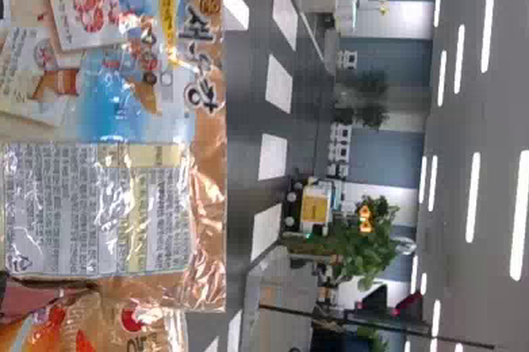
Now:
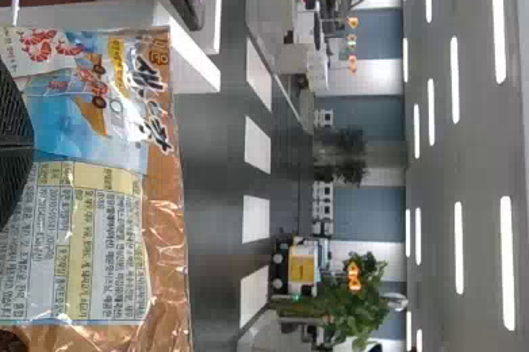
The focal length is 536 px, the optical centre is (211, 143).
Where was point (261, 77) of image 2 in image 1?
[288, 15]
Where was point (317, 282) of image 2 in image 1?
[328, 222]
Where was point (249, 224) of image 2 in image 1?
[266, 161]
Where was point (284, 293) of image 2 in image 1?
[296, 230]
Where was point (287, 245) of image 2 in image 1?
[301, 185]
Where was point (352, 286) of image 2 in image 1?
[363, 228]
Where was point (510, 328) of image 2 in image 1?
[516, 277]
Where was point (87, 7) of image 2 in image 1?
out of view
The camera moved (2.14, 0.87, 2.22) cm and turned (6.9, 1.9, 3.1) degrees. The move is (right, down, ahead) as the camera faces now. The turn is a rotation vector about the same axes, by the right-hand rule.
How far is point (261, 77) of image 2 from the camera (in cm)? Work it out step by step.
Match in image 1: (288, 15)
Lens distortion: small
Corrected for the turn = (288, 15) rotated by (-6.9, -1.9, -3.1) degrees = (263, 79)
Disparity in x = 263 - 261 = 2 px, too small to triangulate
Estimated depth ≈ 605.6 cm
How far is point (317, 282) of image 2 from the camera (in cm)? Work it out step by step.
Match in image 1: (328, 222)
Lens distortion: small
Corrected for the turn = (328, 222) rotated by (-6.9, -1.9, -3.1) degrees = (318, 282)
Disparity in x = 318 - 317 = 1 px, too small to triangulate
Estimated depth ≈ 659.2 cm
